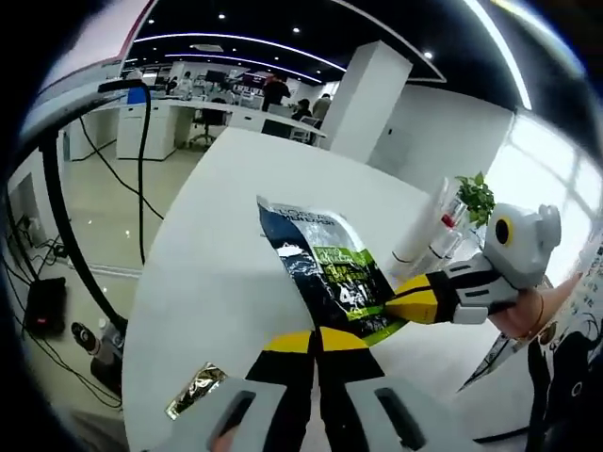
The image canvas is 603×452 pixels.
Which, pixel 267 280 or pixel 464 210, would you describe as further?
pixel 464 210

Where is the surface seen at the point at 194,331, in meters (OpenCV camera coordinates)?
(-0.098, 0.079, 0.134)

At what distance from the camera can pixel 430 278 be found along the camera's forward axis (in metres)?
0.169

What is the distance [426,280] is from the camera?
167mm

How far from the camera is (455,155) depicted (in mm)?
2013

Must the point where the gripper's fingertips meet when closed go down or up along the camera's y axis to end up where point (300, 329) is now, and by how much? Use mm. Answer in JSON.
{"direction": "down", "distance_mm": 37}

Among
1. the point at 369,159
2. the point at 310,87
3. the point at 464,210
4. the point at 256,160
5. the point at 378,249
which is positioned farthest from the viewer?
the point at 310,87

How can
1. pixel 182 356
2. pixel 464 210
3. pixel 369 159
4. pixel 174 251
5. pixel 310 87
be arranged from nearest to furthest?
pixel 182 356 < pixel 174 251 < pixel 464 210 < pixel 369 159 < pixel 310 87

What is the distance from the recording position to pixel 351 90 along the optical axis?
2.163 m

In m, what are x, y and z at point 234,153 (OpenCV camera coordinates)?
(-0.220, -0.242, 0.505)

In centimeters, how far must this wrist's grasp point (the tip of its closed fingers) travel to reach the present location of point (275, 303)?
7.8

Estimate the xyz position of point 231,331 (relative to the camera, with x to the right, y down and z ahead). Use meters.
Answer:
(-0.069, 0.082, 0.150)

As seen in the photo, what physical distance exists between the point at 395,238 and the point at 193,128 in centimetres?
350.3

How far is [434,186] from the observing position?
92.13 inches

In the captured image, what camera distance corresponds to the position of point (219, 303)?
167 millimetres

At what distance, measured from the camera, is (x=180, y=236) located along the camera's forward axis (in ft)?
0.685

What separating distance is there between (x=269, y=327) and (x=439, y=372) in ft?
0.736

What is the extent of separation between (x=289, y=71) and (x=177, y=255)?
20.268 ft

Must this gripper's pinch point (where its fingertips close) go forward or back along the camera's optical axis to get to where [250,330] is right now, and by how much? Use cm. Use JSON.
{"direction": "forward", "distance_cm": 3.4}

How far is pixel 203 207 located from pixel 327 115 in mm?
3109

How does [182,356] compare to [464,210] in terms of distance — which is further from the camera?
[464,210]

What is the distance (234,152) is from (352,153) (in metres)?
2.515

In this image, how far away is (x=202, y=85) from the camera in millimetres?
3113

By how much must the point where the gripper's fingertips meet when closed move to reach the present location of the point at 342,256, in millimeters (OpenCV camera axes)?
(30, -35, 45)

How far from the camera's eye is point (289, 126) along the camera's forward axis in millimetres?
2616

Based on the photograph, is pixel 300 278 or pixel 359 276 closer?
pixel 300 278

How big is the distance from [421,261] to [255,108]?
3387mm
